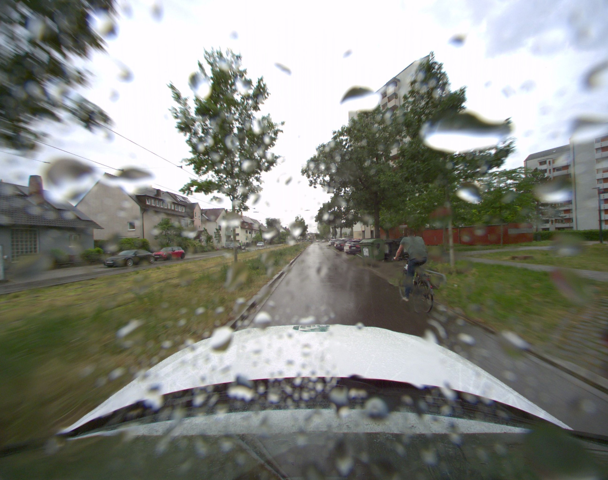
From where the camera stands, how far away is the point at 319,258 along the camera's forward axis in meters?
18.6

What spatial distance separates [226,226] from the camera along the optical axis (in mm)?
65666

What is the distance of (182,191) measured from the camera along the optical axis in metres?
7.51

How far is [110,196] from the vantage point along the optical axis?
106 feet

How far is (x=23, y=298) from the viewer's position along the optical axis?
7.46 metres

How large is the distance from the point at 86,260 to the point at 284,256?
1871 centimetres

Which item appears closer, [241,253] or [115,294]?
[115,294]

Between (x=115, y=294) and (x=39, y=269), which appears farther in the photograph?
(x=39, y=269)

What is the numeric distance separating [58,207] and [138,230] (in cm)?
903

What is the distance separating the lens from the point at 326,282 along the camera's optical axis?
8.09 metres

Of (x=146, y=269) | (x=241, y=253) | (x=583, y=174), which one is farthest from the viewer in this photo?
(x=583, y=174)

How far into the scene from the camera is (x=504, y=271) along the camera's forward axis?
744 centimetres

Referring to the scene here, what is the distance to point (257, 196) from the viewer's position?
8.29 metres

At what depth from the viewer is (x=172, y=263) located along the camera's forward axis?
17.2 meters

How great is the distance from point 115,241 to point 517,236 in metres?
44.9

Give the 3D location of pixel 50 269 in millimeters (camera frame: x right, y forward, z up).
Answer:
(-19122, 16871, -2283)

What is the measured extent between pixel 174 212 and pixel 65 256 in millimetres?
22271

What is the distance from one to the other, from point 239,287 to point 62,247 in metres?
26.7

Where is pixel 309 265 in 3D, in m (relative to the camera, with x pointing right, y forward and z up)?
(0.05, 13.51, -1.60)

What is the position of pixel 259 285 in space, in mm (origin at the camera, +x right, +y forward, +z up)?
(-1522, 7069, -1443)

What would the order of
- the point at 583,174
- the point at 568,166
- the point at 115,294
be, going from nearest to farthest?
the point at 115,294 → the point at 583,174 → the point at 568,166

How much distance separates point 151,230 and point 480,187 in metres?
41.9

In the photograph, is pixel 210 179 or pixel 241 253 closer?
pixel 210 179
